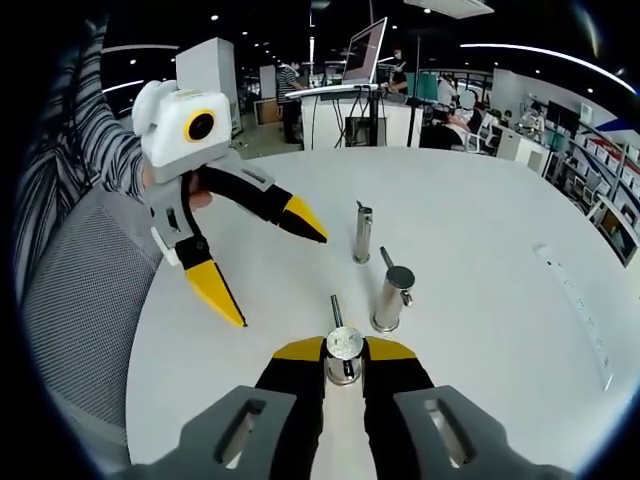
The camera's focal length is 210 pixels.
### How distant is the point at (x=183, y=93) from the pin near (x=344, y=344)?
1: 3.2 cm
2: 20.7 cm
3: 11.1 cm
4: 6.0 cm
2

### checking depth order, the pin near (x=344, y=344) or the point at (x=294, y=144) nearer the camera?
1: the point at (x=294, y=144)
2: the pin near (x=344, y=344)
2

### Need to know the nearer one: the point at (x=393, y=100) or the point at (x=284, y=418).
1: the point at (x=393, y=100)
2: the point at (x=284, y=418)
2

